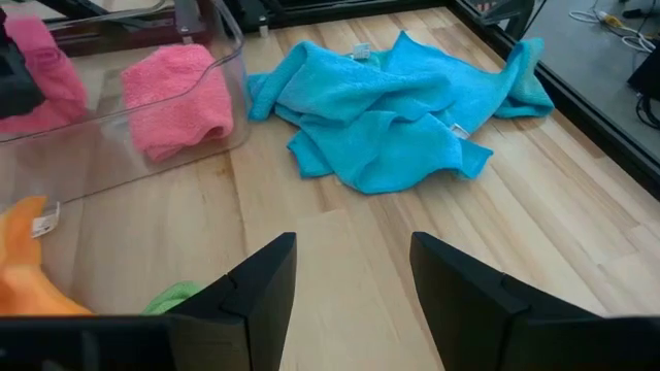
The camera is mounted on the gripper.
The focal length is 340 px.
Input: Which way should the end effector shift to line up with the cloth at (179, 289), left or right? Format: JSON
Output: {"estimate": "left"}
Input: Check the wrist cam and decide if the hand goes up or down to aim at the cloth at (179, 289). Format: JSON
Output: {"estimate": "down"}
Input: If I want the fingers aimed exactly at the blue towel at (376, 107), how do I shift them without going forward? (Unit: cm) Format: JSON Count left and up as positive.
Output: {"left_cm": -3.8, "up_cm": 1.2}
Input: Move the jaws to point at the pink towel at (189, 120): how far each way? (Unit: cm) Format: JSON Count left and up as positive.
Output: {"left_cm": 14.0, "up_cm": 0.5}
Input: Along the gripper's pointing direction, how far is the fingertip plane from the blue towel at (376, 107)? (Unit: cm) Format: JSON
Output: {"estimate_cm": 24.5}
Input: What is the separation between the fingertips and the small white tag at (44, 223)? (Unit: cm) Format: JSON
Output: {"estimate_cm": 31.0}
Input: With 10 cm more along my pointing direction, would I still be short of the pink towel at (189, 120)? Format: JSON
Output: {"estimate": true}
